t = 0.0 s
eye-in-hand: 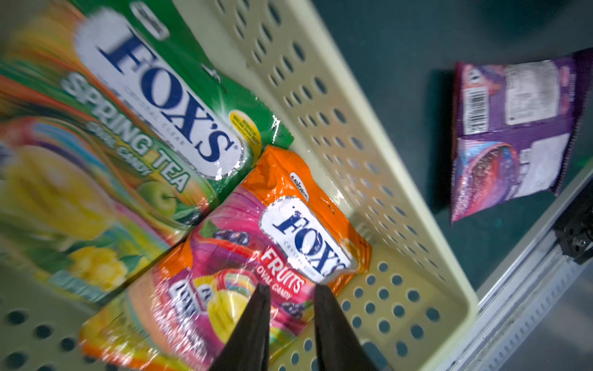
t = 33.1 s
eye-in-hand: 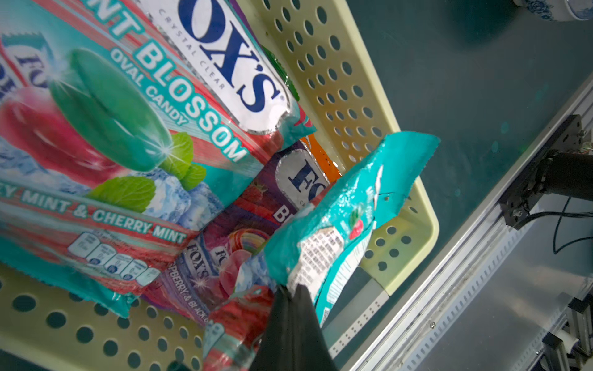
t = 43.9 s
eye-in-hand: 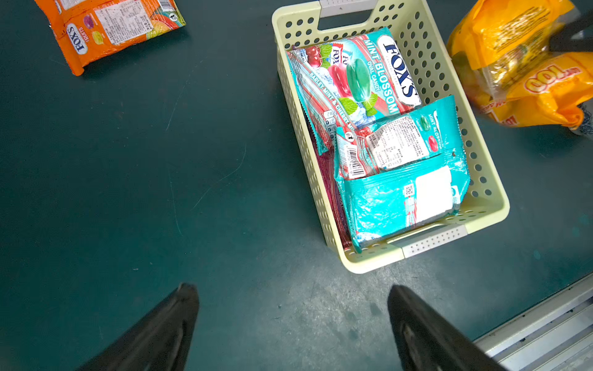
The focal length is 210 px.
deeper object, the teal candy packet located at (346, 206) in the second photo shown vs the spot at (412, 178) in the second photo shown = spot at (412, 178) in the second photo shown
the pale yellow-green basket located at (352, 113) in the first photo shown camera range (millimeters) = 79
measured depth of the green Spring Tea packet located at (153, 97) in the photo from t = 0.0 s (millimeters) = 114
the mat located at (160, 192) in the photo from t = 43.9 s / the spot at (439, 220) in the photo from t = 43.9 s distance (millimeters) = 355
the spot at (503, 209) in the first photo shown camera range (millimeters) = 236
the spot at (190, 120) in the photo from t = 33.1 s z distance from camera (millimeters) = 103
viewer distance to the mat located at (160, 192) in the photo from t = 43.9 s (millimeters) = 274
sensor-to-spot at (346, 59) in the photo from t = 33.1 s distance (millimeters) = 117
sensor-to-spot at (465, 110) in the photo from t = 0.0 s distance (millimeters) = 176
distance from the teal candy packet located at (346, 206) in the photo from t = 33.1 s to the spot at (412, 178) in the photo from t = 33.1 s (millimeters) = 47
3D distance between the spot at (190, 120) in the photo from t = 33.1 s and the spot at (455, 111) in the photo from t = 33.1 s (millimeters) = 298
